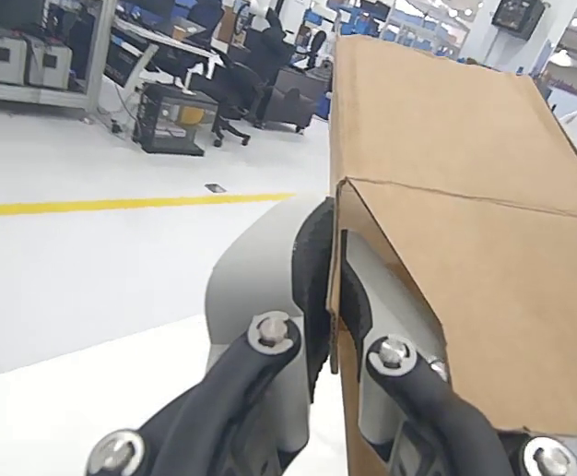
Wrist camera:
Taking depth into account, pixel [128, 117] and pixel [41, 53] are 2.3 ft apart.
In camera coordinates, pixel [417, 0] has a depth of 22.6 ft.
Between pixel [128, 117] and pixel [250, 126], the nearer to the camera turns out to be pixel [128, 117].
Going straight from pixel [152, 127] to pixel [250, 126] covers 5.7 ft.
